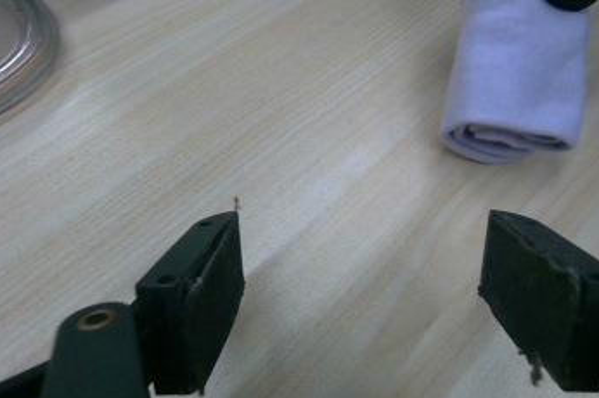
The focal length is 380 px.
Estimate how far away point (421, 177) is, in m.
0.138
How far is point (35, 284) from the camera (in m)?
0.110
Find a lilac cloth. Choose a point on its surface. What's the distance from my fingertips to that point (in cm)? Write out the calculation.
Where the fingertips would meet: pixel (368, 229), depth ≈ 11.2 cm
Lilac cloth: pixel (513, 108), depth ≈ 12.1 cm
Forward = object depth - fingertip depth = 12.1 - 11.2 = 0.9 cm
Right of the fingertips ≈ 4.8 cm
Down from the fingertips ≈ -3.9 cm
Straight-line distance = √(forward² + right² + down²) = √(0.9² + 4.8² + (-3.9)²) = 6.2 cm
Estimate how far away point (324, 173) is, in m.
0.135
